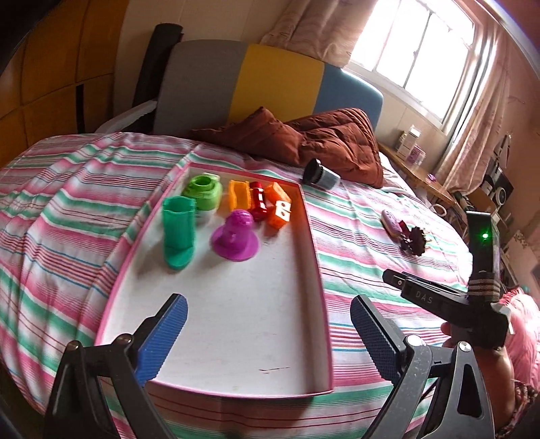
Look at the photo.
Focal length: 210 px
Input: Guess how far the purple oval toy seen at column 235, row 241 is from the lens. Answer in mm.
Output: I'd say 226 mm.
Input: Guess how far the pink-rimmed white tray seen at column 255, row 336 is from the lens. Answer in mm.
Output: I'd say 175 mm.
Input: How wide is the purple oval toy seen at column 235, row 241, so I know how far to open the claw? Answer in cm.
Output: Something like 5.2 cm.
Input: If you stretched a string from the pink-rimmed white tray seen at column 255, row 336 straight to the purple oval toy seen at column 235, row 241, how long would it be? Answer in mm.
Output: They're about 103 mm apart.
